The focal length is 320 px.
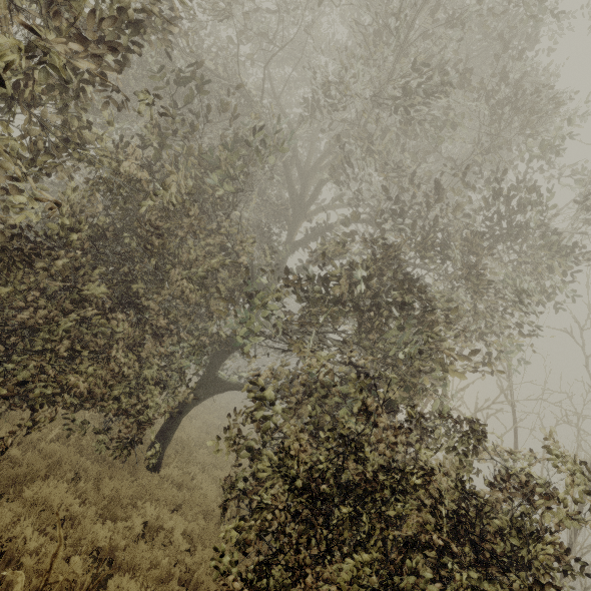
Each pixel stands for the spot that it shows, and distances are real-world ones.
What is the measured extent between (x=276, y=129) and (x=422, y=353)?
156 inches

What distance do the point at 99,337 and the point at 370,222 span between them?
734cm

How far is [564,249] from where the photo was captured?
6.43 metres

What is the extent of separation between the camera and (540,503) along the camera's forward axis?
9.00ft

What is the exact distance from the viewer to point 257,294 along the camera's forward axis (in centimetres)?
528

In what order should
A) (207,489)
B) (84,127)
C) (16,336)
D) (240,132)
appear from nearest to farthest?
(84,127), (16,336), (207,489), (240,132)

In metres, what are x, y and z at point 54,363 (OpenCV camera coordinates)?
(-3.86, 1.09, 5.27)

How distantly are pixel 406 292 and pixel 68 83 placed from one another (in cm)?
438

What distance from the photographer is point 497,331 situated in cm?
624

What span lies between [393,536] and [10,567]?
4855mm

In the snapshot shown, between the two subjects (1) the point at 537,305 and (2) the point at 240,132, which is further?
(2) the point at 240,132

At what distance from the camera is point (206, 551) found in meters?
5.70

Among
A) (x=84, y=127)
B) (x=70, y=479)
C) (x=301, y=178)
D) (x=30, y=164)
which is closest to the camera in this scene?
(x=30, y=164)

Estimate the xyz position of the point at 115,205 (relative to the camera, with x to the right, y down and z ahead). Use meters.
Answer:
(-2.71, -1.36, 4.92)

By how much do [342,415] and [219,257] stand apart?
3.23 metres

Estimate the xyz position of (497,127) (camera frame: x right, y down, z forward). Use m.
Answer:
(4.28, -3.55, 6.66)

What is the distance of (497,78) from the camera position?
1014 cm

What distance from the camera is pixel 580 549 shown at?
5648 mm

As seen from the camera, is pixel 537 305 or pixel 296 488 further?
pixel 537 305

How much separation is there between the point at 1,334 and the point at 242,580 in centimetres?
497

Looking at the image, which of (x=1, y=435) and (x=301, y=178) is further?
(x=301, y=178)

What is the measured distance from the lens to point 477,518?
3.06 meters

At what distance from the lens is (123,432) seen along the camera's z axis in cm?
613
